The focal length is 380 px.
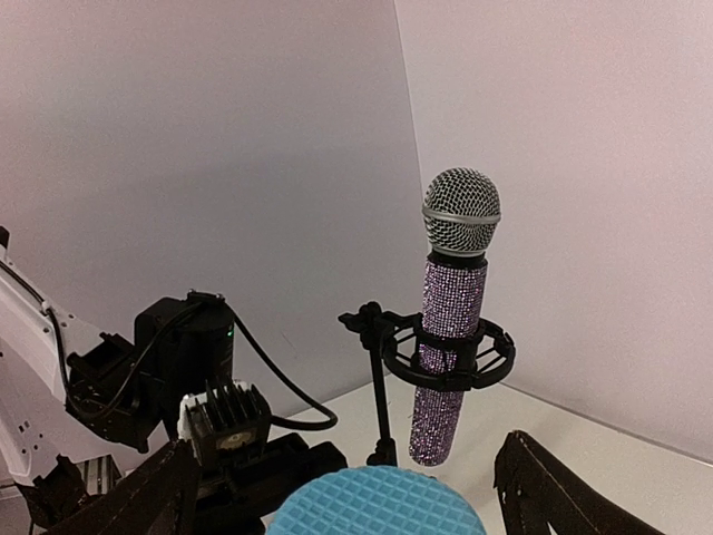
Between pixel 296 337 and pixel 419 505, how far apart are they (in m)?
0.657

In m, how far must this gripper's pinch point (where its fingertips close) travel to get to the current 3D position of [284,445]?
0.138

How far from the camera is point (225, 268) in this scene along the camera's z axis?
621mm

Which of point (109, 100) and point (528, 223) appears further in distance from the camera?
point (528, 223)

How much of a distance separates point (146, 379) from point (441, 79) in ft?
2.345

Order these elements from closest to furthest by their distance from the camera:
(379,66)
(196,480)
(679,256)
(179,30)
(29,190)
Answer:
(196,480), (679,256), (29,190), (179,30), (379,66)

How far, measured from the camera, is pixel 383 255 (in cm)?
79.0

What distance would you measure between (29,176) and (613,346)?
0.954 metres

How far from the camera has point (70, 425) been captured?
1.661ft

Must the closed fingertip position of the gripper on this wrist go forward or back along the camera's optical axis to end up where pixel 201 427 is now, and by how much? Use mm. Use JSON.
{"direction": "forward", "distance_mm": 52}

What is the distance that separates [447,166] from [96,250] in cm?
65.9

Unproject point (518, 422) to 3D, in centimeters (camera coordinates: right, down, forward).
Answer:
(28.8, 26.3, 57.2)

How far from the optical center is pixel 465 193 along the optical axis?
217 millimetres

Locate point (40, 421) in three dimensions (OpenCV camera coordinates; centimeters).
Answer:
(-53.2, 26.6, 47.6)

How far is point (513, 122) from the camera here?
57.9cm

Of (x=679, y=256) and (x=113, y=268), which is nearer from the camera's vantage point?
(x=679, y=256)

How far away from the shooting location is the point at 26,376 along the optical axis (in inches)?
18.14

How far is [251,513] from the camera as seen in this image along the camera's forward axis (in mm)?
197

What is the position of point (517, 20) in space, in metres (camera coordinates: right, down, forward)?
(0.280, -0.411, 0.502)

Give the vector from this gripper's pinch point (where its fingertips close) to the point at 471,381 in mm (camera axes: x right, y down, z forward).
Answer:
(82, 23, 144)

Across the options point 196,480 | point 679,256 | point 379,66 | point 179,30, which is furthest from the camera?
point 379,66

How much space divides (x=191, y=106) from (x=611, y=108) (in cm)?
64.4

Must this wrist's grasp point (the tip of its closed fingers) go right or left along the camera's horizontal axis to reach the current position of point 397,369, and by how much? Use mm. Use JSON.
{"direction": "right", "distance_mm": 34}

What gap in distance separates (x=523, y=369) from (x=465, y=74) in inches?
22.73

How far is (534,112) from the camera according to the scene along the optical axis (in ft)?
1.767

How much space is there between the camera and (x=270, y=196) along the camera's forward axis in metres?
0.647

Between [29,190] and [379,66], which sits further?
[379,66]
